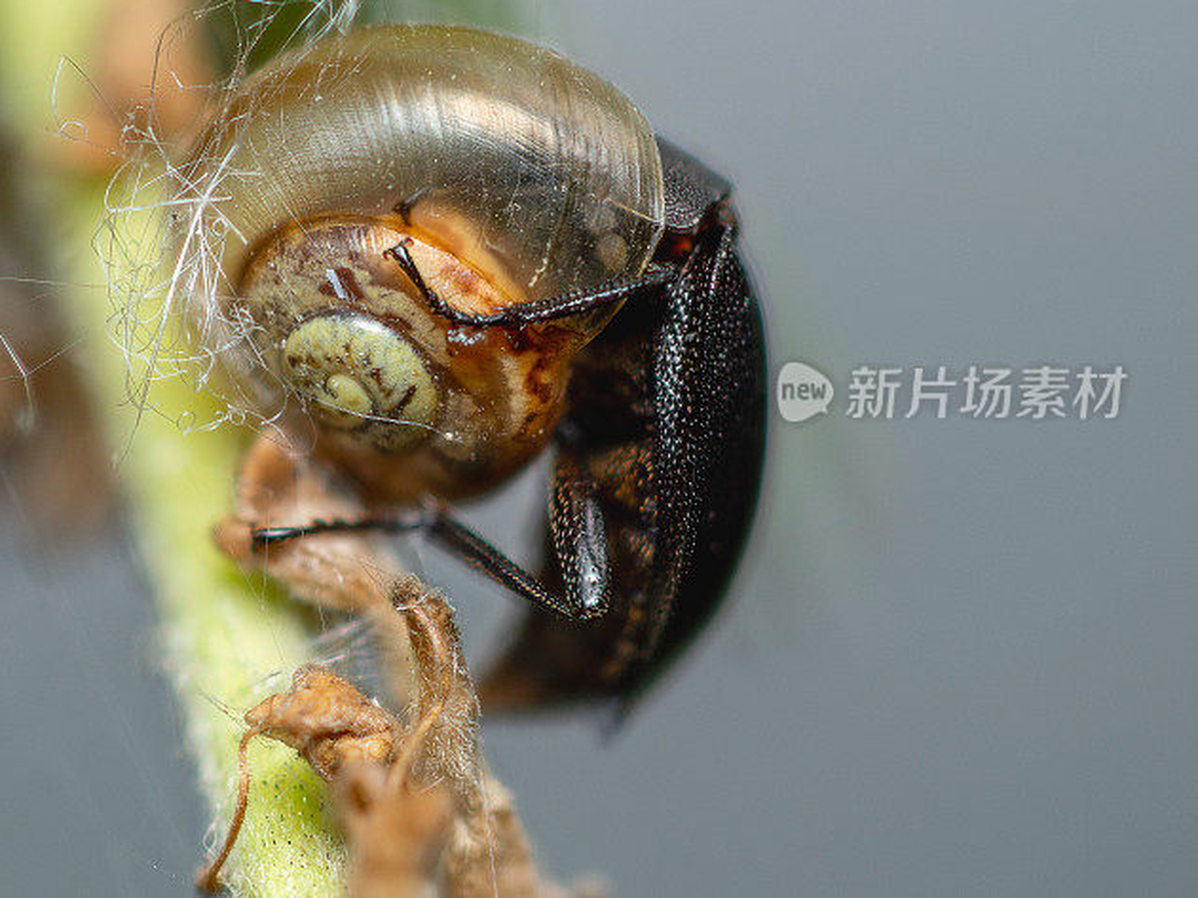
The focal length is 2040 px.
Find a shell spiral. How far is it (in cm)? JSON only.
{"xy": [464, 217], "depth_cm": 3.7}
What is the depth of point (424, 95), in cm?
3.6
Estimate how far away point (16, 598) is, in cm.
4.7
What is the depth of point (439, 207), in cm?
3.7
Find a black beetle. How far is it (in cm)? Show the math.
Location: (631, 466)
Opposite edges: (545, 705), (716, 175)
Apparent span = √((716 − 545)² + (705 − 175)²) = 557 px
Actual span ≈ 1.1 cm
Distance from the camera = focal length × actual span / apparent span = 2040 × 1.1 / 557 = 4.0 cm
